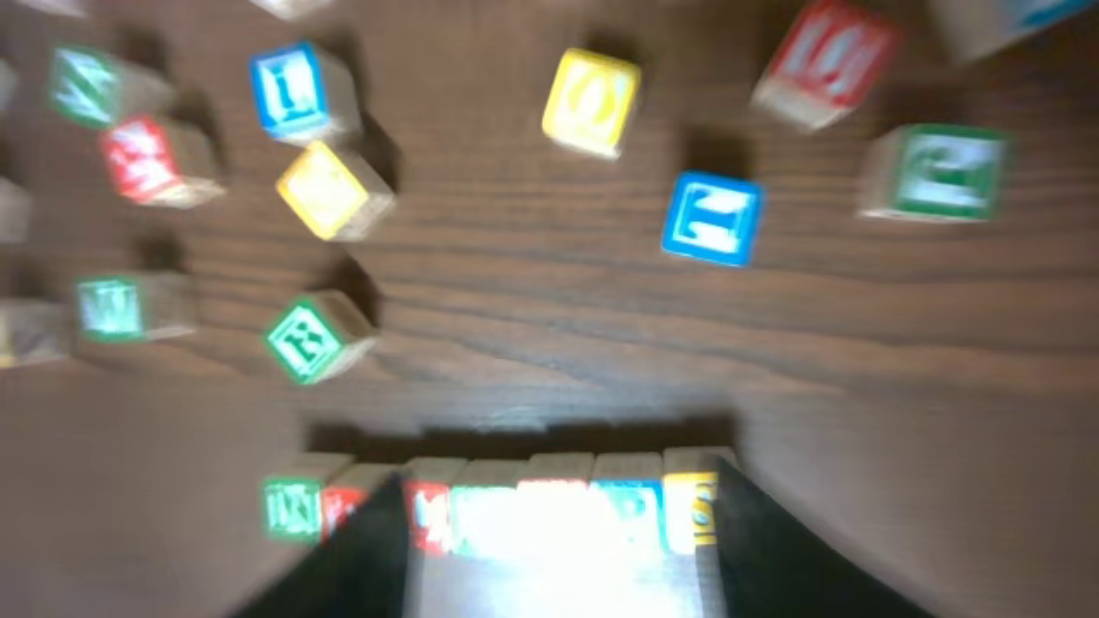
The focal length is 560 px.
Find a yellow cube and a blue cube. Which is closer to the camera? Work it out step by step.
Yellow cube: pixel (337, 194), depth ~ 23.3 cm
Blue cube: pixel (711, 225), depth ~ 20.5 cm
Comparison: 20.5 < 23.3
Closer: blue cube
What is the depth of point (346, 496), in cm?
24.7
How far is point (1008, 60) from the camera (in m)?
0.208
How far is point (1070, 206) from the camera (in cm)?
20.8
